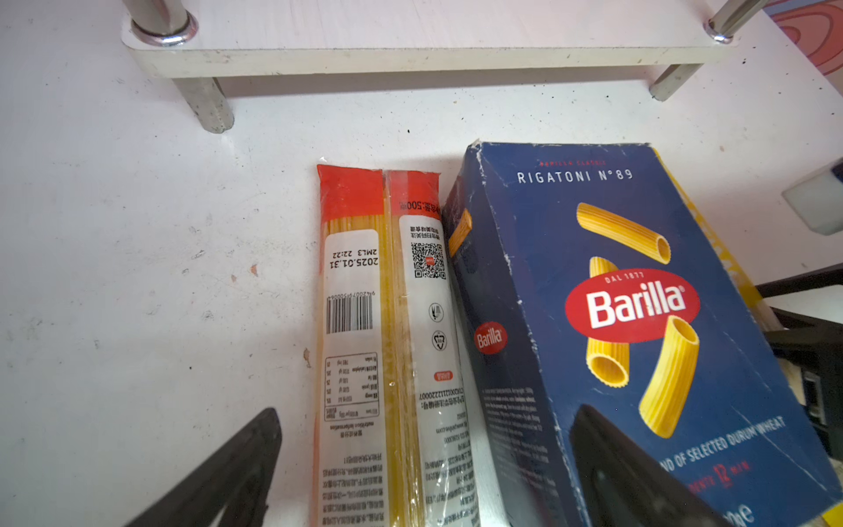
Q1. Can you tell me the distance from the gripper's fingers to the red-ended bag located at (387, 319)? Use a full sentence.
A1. Distance from the claw tips to the red-ended bag located at (387, 319) is estimated at 78 mm.

